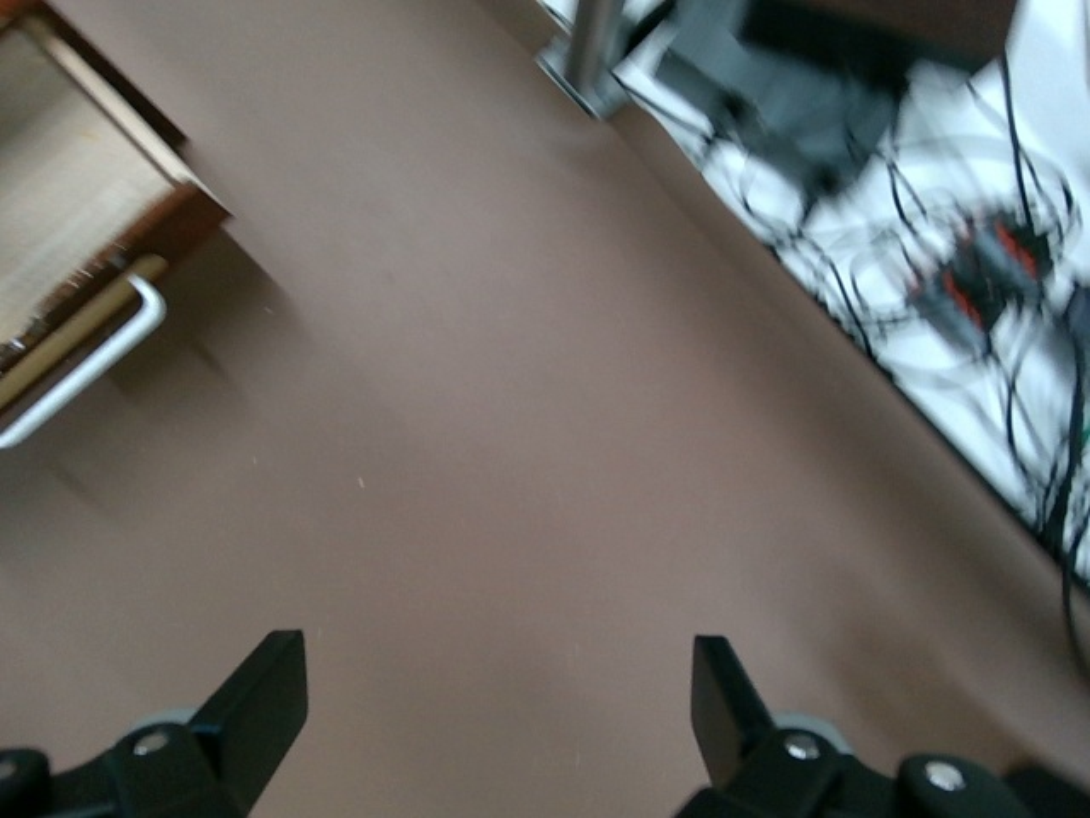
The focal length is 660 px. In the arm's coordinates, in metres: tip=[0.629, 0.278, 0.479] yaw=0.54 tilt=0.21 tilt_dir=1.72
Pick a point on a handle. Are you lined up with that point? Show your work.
Handle: pixel (120, 345)
Going straight down, the gripper lands at: (494, 510)
Gap right in the picture ≈ -0.273 m
Gap up in the picture ≈ 0.137 m
Picture right, in the arm's axes = (cos(yaw), sin(yaw)) = (cos(0.54), sin(0.54)) = (0.858, 0.514)
Picture up, in the arm's axes = (-sin(yaw), cos(yaw)) = (-0.514, 0.858)
Move = gap right · picture right + gap up · picture up = -0.273 · (0.858, 0.514) + 0.137 · (-0.514, 0.858) = (-0.305, -0.023) m
Goal = tip + move = (0.629, 0.278) + (-0.305, -0.023) = (0.324, 0.255) m
Distance to move = √((-0.305)² + (-0.023)²) = 0.306 m
Lined up (within 0.02 m)? 0.306 ≥ 0.02, so no
